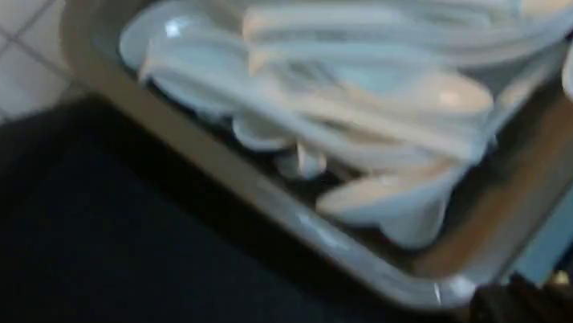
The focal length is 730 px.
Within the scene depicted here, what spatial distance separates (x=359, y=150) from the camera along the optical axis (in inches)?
12.79

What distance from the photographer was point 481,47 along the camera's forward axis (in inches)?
12.97

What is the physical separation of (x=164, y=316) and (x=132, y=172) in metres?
0.080

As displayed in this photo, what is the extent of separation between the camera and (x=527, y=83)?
1.094 feet

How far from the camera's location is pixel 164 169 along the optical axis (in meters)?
0.401

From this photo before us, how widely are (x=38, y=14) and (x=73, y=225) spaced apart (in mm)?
127

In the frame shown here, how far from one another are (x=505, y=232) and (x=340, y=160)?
0.077 meters

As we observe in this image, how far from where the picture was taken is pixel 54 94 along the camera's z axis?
1.343 ft

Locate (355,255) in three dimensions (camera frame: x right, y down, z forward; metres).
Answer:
(0.030, 0.040, 0.313)

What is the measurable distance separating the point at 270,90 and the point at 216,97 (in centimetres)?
2.5

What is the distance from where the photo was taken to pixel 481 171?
1.137ft

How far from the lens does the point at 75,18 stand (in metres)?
0.326

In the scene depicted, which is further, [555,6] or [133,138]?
[133,138]

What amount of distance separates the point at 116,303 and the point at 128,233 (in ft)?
0.123

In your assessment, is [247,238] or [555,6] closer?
[555,6]

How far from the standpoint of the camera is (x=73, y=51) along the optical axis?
1.063ft

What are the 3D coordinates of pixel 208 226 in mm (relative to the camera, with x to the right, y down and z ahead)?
(-43, 35, 397)

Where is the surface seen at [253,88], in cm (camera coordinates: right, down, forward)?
(-1.5, -3.3, 32.7)

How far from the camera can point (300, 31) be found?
1.065 feet

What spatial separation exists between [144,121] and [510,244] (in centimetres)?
16.6
